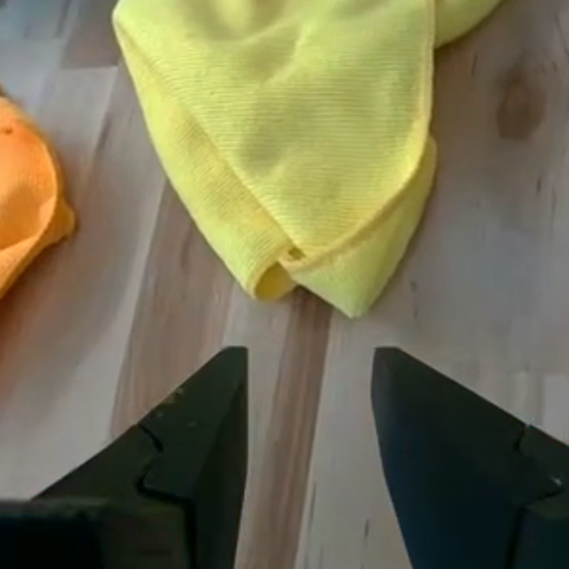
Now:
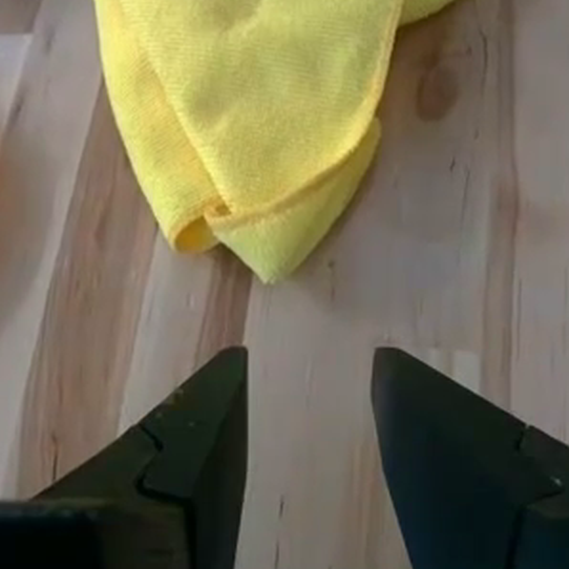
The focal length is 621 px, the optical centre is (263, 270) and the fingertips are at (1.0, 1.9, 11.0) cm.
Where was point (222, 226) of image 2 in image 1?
[298, 268]
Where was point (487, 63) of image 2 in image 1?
out of view
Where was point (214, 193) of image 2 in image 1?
[284, 238]
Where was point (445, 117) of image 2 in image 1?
[532, 134]
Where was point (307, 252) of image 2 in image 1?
[386, 279]
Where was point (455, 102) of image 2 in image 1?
[542, 119]
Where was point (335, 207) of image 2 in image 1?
[407, 228]
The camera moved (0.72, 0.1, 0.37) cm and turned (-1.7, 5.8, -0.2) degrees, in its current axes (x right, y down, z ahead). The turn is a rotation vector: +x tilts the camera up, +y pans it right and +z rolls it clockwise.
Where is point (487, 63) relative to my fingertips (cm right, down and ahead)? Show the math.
Match in image 1: out of view, so can't triangulate
Estimated depth ~ 25.1 cm
Right of the camera = (x - centre x) * depth / focal length = (487 - 263) * 25.1 / 621 = 9.1 cm
Down from the camera = (y - centre y) * depth / focal length = (63 - 270) * 25.1 / 621 = -8.4 cm
From the fingertips = (right, down, depth) - fingertips = (9.1, -8.4, 25.1) - (1.0, 1.9, 11.0) = (8.1, -10.3, 14.1) cm
Would the fingertips close on that exact spot? no
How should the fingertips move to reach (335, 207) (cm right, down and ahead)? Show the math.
Match in image 1: (407, 228)
Lens distortion: small
Without the rotation = (407, 228) rotated by (1.7, -5.8, 0.2) degrees = (342, 211)
Shift in x = 342 - 335 = 7 px, too small to triangulate
Estimated depth ~ 22.5 cm
Right of the camera = (x - centre x) * depth / focal length = (335 - 263) * 22.5 / 621 = 2.6 cm
Down from the camera = (y - centre y) * depth / focal length = (207 - 270) * 22.5 / 621 = -2.3 cm
From the fingertips = (right, down, depth) - fingertips = (2.6, -2.3, 22.5) - (1.0, 1.9, 11.0) = (1.6, -4.2, 11.5) cm
Would the fingertips close on that exact spot? no
